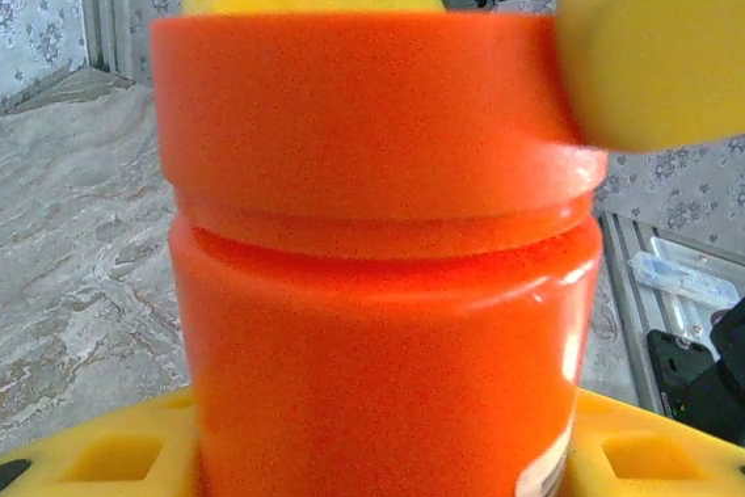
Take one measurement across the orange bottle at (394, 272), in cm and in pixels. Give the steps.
Actual size ≈ 4.3 cm
Edge pixels: (176, 275), (595, 271)
Size in pixels = sqrt((595 - 176)^2 + (275 - 271)^2) = 419 px
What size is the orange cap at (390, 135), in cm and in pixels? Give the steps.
Actual size ≈ 3.9 cm
Edge pixels: (160, 137), (575, 134)
Size in pixels = sqrt((575 - 160)^2 + (137 - 134)^2) = 415 px
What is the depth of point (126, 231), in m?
0.48
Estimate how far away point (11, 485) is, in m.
0.06
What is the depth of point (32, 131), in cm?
54.3
